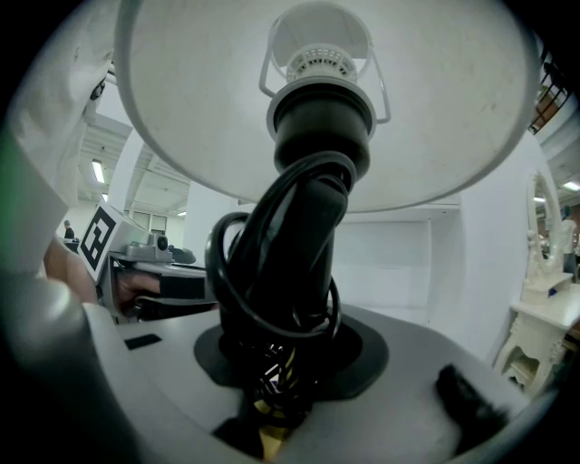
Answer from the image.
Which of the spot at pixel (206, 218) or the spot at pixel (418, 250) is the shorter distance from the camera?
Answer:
The spot at pixel (418, 250)
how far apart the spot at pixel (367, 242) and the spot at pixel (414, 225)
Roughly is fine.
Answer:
27 centimetres
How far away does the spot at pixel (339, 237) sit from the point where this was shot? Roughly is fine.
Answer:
72 centimetres
